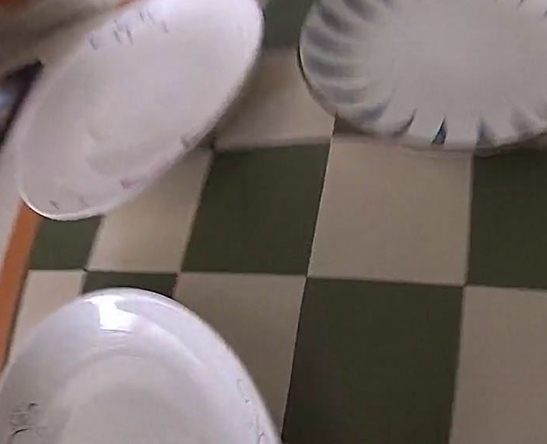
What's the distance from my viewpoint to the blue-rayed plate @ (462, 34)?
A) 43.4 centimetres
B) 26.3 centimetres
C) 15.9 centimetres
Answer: B)
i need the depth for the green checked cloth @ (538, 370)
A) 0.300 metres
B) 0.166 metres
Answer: B)
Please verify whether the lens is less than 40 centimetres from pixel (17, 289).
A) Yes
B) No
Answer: A)
